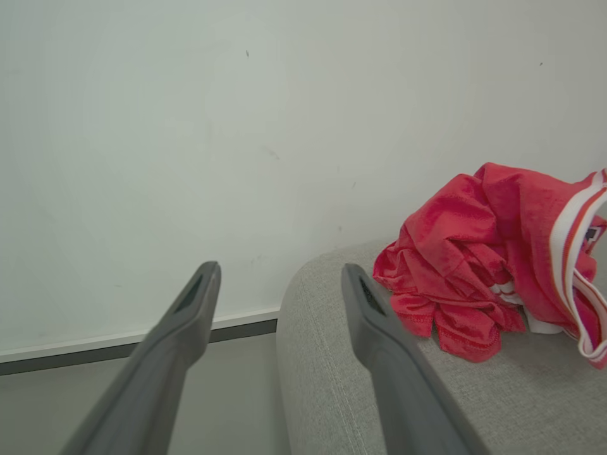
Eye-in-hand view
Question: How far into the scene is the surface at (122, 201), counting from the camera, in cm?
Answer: 55.1 centimetres.

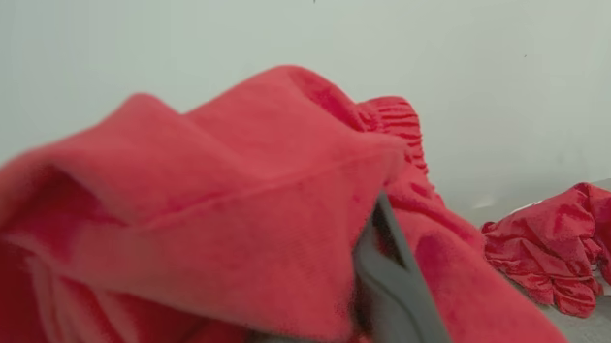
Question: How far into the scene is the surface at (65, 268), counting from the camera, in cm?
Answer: 7.6 centimetres.

